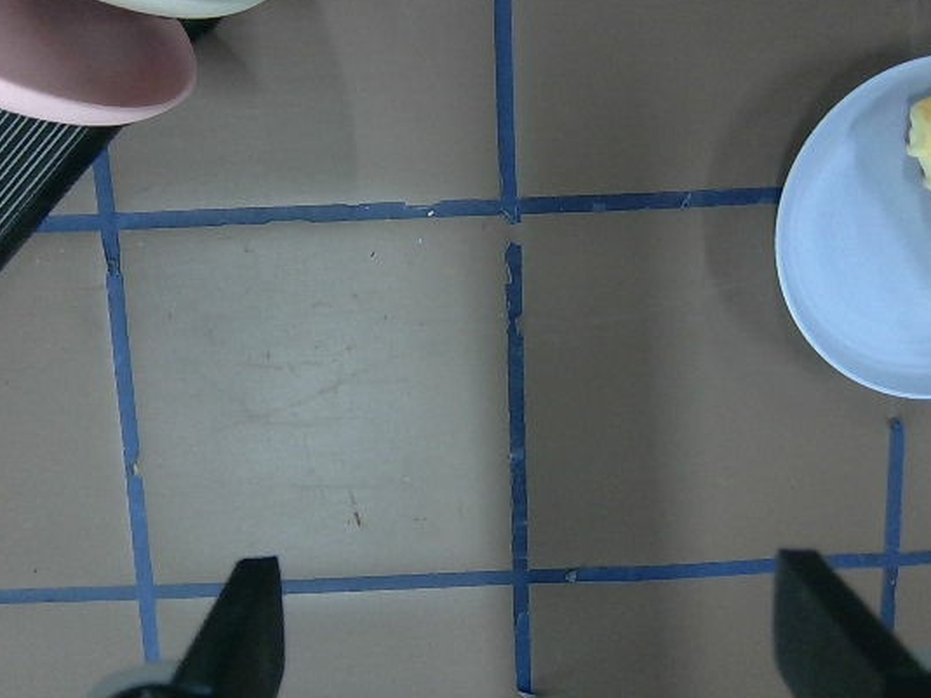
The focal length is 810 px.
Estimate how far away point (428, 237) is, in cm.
48.7
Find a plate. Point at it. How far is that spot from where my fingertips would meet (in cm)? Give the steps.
Where the fingertips would meet: pixel (521, 573), depth ≈ 16.0 cm
Plate: pixel (884, 293), depth ≈ 49.1 cm
Forward = object depth - fingertip depth = 49.1 - 16.0 = 33.1 cm
Right of the fingertips ≈ 24.7 cm
Down from the fingertips ≈ -5.2 cm
Straight-line distance = √(forward² + right² + down²) = √(33.1² + 24.7² + (-5.2)²) = 41.6 cm
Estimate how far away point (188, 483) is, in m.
0.510
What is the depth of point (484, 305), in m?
0.494
